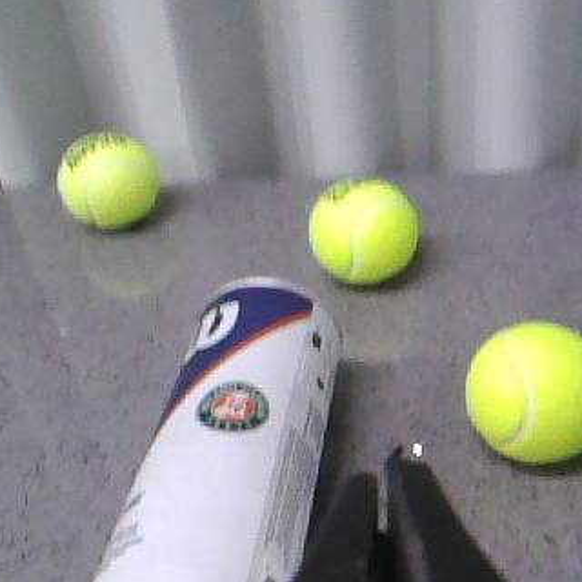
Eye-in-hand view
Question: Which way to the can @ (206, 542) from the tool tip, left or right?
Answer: Left

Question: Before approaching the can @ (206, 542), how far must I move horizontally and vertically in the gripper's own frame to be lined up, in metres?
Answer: Left 0.062 metres, then down 0.123 metres

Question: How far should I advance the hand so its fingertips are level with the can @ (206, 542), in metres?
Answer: 0.166 metres

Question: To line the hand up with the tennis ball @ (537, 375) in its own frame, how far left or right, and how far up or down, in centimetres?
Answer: Right 6.7 centimetres, then down 10.2 centimetres

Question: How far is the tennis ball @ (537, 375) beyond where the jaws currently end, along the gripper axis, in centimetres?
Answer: 25.7 centimetres

